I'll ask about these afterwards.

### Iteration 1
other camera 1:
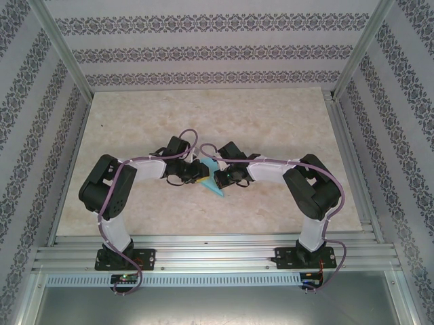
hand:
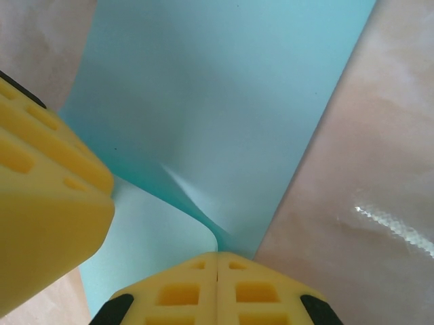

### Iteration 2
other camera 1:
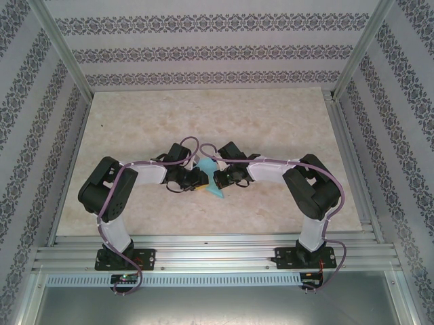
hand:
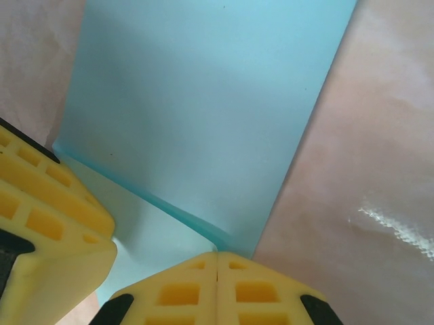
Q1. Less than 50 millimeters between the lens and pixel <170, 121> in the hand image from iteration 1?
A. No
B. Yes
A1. A. No

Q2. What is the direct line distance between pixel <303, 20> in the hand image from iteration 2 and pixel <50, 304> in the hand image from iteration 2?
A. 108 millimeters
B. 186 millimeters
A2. A. 108 millimeters

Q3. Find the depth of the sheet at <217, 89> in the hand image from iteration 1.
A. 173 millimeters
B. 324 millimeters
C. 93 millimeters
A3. C. 93 millimeters

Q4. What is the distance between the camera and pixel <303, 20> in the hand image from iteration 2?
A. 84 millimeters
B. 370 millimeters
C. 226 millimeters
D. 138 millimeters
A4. A. 84 millimeters

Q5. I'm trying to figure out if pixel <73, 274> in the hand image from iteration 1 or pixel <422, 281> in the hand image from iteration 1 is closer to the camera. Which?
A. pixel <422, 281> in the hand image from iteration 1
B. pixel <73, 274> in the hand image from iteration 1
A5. A. pixel <422, 281> in the hand image from iteration 1

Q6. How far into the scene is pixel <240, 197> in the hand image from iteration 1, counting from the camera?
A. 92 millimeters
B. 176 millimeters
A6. A. 92 millimeters

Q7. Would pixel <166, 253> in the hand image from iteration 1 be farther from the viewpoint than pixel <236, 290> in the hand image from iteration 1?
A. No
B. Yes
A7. B. Yes

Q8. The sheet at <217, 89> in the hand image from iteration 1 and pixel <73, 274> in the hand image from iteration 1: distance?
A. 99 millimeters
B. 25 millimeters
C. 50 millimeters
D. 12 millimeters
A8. A. 99 millimeters

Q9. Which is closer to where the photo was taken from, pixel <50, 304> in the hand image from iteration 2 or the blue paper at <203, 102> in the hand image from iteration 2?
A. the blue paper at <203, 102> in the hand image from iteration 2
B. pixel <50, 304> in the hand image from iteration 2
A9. B. pixel <50, 304> in the hand image from iteration 2

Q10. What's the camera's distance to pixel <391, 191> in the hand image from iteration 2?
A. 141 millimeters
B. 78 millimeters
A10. B. 78 millimeters

